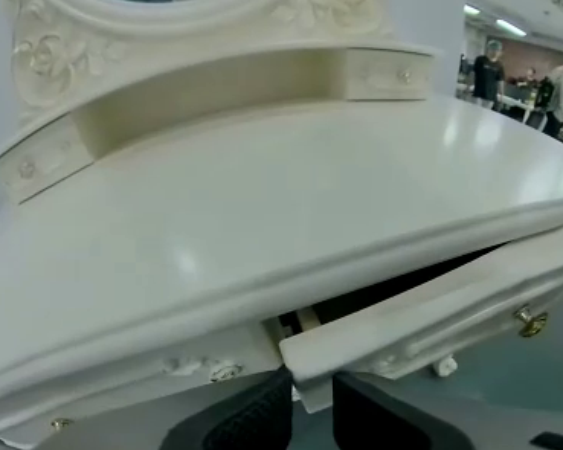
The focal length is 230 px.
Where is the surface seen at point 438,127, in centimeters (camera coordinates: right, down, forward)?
(15.3, -10.4, 19.5)

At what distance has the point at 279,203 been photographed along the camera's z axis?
12.6 centimetres

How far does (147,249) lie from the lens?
115mm

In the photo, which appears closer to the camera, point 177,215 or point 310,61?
point 177,215

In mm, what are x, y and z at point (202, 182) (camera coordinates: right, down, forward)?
(-56, -31, 163)

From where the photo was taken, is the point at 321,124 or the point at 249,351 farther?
the point at 321,124

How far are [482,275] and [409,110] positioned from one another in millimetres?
269

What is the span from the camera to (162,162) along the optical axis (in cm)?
21.5

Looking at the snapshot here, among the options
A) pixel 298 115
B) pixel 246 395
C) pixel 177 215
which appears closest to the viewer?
pixel 246 395

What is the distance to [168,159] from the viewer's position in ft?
0.717

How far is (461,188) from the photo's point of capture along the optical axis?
0.116m

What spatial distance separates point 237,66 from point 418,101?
0.300 m

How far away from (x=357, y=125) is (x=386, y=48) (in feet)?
0.639

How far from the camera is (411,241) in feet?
0.303

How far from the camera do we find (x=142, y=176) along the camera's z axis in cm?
19.8

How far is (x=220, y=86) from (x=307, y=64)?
141 mm

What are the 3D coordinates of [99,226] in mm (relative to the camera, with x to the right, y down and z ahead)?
(-129, -2, 145)

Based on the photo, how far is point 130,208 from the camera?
155mm

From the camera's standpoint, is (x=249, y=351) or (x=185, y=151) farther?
(x=185, y=151)

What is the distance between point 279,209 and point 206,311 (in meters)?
0.063

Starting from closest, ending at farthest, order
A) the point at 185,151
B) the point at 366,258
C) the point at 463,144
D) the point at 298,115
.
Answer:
1. the point at 366,258
2. the point at 463,144
3. the point at 185,151
4. the point at 298,115

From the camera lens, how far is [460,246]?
94 mm

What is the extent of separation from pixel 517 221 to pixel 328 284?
12.4 centimetres
